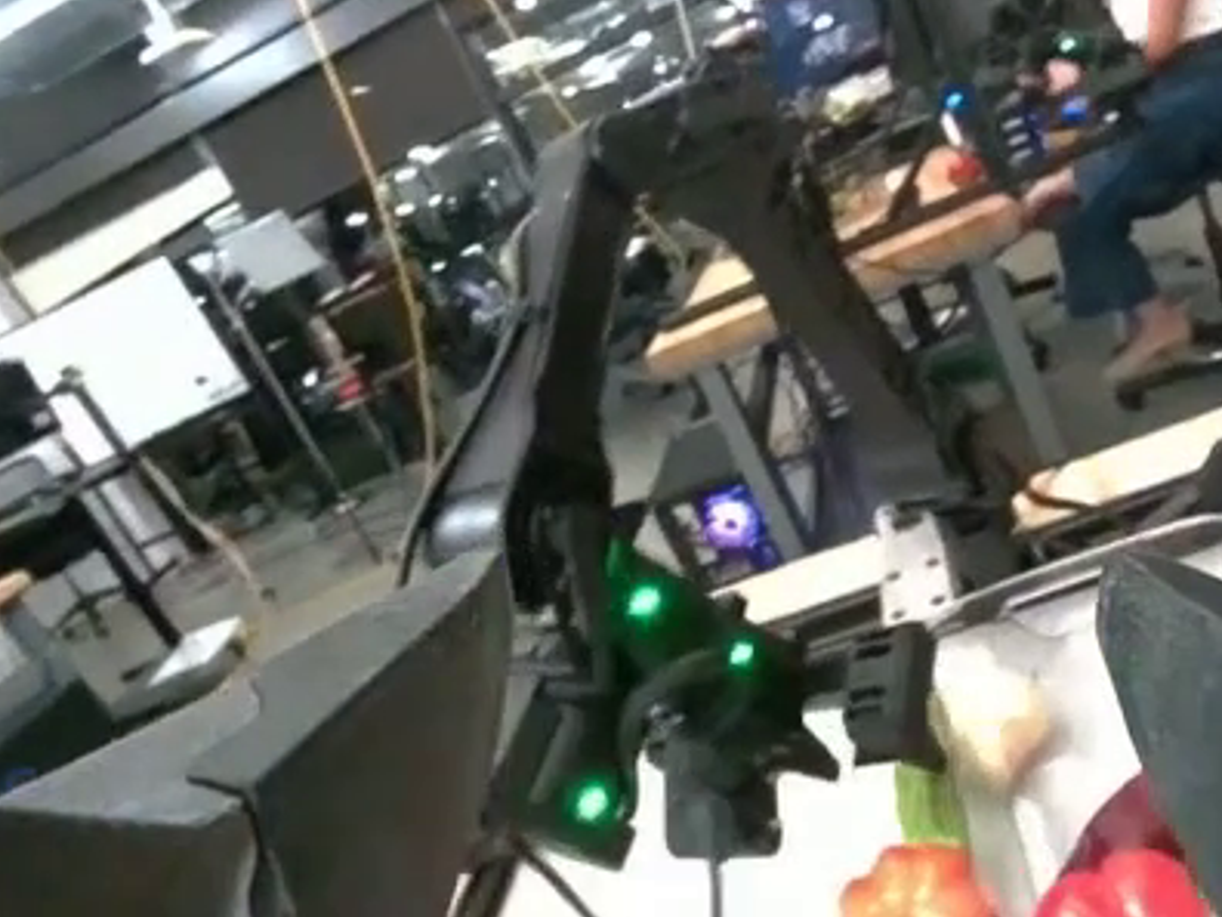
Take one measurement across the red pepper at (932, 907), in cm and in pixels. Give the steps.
Physical span: about 6.2 cm
Opposite edges: (843, 907), (989, 907)
Span in pixels = 989 - 843 = 146 px
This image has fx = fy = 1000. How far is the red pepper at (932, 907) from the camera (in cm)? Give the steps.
Depth = focal length * physical span / span in pixels = 1000 * 6.2 / 146 = 42.5 cm
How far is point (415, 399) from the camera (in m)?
4.511
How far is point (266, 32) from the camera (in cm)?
436.7
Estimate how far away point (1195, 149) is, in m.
2.235
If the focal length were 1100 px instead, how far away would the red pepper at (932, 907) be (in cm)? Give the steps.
Depth = focal length * physical span / span in pixels = 1100 * 6.2 / 146 = 46.7 cm
